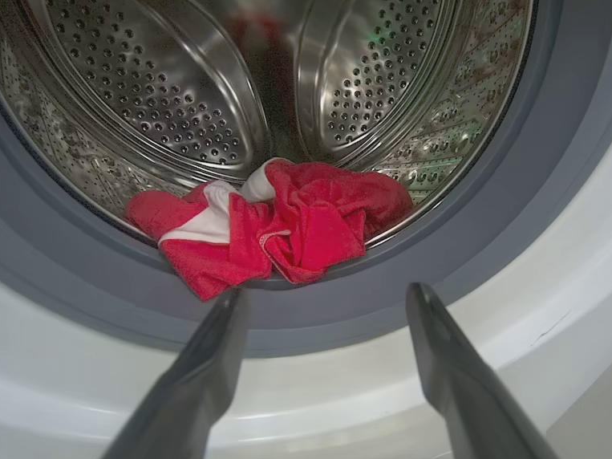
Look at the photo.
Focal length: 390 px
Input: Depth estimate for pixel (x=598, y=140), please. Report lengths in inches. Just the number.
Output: 7.4
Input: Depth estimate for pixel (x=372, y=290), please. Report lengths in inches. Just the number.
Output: 10.5
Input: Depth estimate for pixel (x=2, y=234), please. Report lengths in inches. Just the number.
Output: 7.1
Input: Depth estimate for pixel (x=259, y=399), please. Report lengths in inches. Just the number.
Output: 11.6
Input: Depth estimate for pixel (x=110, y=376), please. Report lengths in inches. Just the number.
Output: 9.9
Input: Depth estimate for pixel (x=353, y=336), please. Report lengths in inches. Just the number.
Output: 10.5
